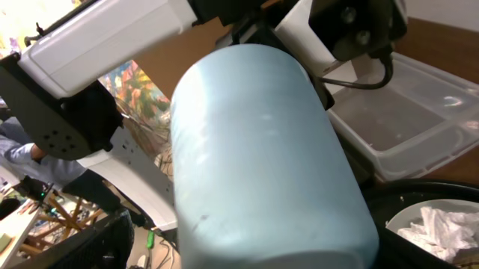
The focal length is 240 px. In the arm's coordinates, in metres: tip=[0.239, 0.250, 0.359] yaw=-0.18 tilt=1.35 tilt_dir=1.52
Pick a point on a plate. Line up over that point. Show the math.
Plate: at (401, 217)
Going straight down, the gripper lands: below the image
Offset right in the image ≈ 0.097 m
Offset up in the image ≈ 0.161 m
Image right, in the arm's axes = (cos(yaw), sin(yaw)) = (cos(-0.18), sin(-0.18)) = (0.984, -0.179)
Image up, in the arm's axes = (-sin(yaw), cos(yaw)) = (0.179, 0.984)
Move = offset right * image right + offset up * image up = 0.097 * (0.984, -0.179) + 0.161 * (0.179, 0.984) = (0.124, 0.141) m
Target = tip + move = (0.239, 0.250) + (0.124, 0.141) = (0.363, 0.391) m
Distance to move = sqrt(0.124^2 + 0.141^2) = 0.188 m
Lined up to begin with (within 0.02 m)? 0.188 >= 0.02, so no
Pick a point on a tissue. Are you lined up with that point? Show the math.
Tissue: at (441, 232)
Going straight down, the gripper lands: below the image
Offset right in the image ≈ 0.129 m
Offset up in the image ≈ 0.119 m
Image right, in the arm's axes = (cos(yaw), sin(yaw)) = (cos(-0.18), sin(-0.18)) = (0.984, -0.179)
Image up, in the arm's axes = (-sin(yaw), cos(yaw)) = (0.179, 0.984)
Move = offset right * image right + offset up * image up = 0.129 * (0.984, -0.179) + 0.119 * (0.179, 0.984) = (0.148, 0.094) m
Target = tip + move = (0.239, 0.250) + (0.148, 0.094) = (0.387, 0.344) m
Distance to move = sqrt(0.148^2 + 0.094^2) = 0.175 m
Lined up (within 0.02 m)? 0.175 >= 0.02, so no
